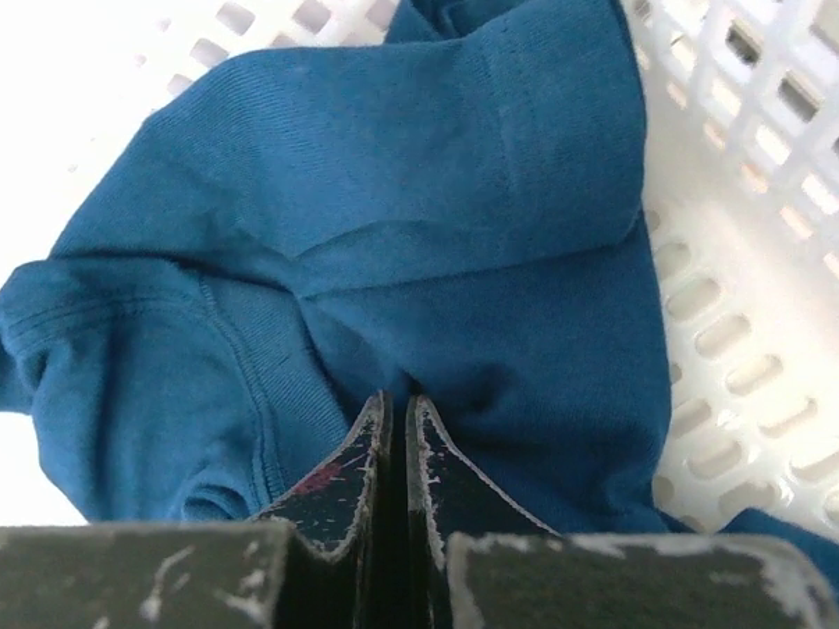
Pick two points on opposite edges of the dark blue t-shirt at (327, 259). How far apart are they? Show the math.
True span: about 14.8 cm
Edge pixels: (46, 259), (650, 259)
Span in pixels = 650 - 46 = 604 px
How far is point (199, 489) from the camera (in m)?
0.150
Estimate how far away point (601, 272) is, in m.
0.130
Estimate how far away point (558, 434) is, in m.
0.130
